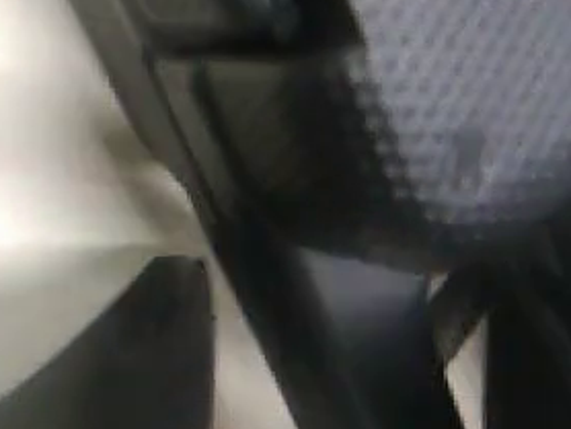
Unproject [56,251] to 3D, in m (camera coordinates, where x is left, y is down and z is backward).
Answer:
(0.029, 0.004, -0.132)

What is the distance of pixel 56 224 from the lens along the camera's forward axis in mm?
131

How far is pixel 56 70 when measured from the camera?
5.04 inches

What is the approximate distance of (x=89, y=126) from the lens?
131 millimetres

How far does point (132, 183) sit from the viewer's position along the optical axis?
13.4 centimetres

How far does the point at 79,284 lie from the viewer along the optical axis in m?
0.13

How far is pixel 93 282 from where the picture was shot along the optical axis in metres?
0.13

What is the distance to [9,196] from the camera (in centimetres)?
12.8

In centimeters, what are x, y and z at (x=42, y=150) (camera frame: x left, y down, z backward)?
(3.0, -0.8, -12.9)

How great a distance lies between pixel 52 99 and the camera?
12.8 cm

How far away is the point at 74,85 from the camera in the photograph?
0.13m
